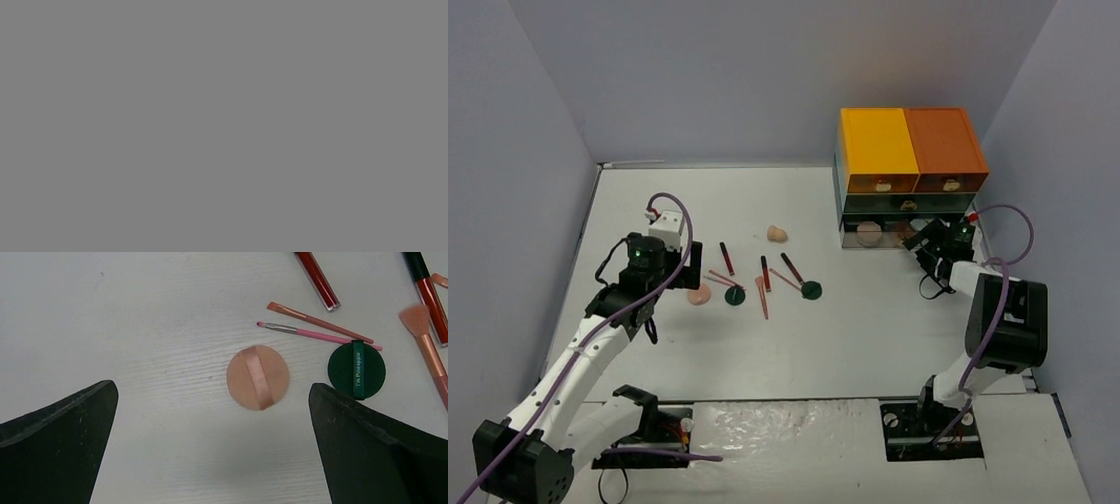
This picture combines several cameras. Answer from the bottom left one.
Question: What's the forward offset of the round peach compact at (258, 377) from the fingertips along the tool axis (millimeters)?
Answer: 90 millimetres

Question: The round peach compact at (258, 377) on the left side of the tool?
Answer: no

